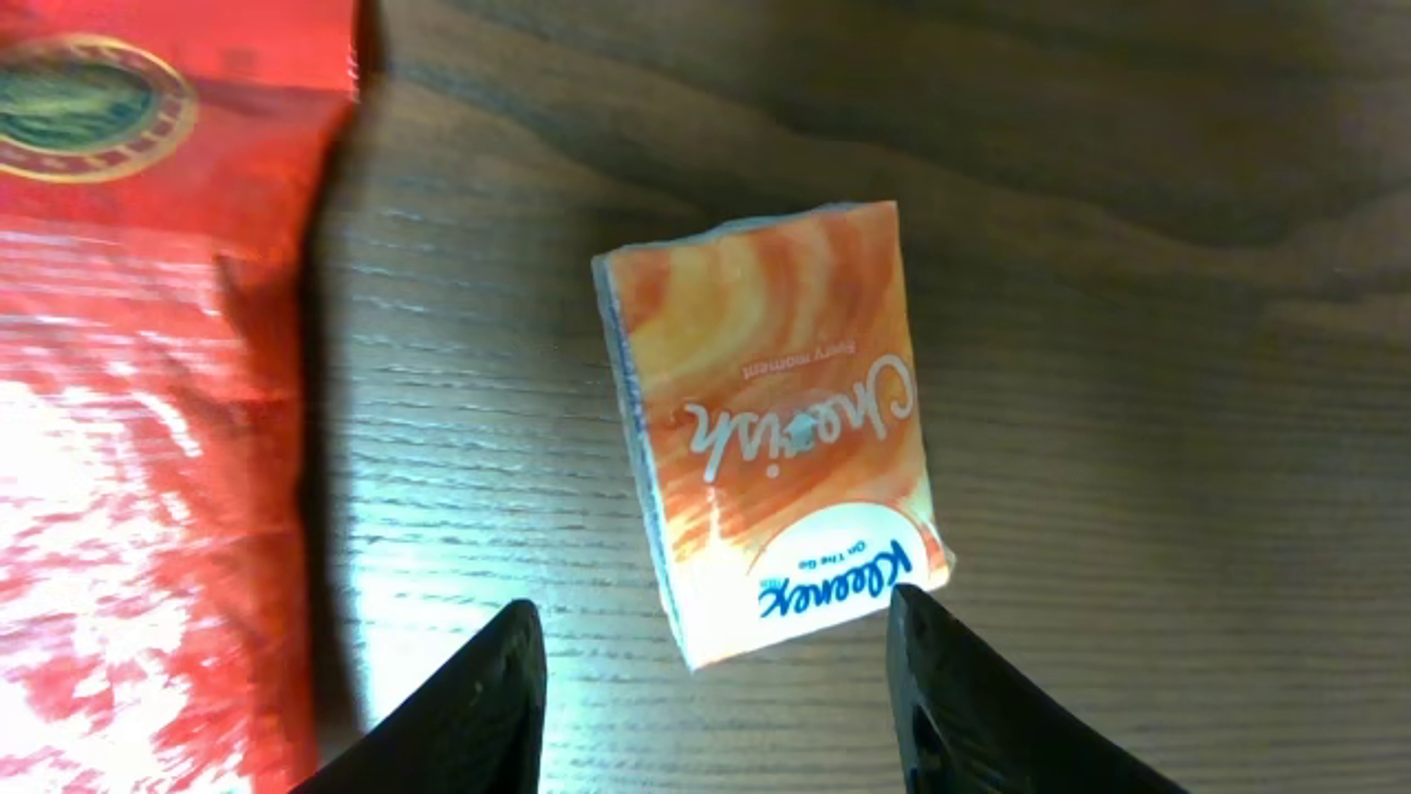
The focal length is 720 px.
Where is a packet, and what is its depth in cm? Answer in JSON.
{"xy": [757, 307], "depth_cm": 11.7}
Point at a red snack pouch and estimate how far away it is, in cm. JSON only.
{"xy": [179, 100], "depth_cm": 10.5}
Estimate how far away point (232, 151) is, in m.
0.104
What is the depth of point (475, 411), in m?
0.138
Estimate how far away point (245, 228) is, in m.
0.104
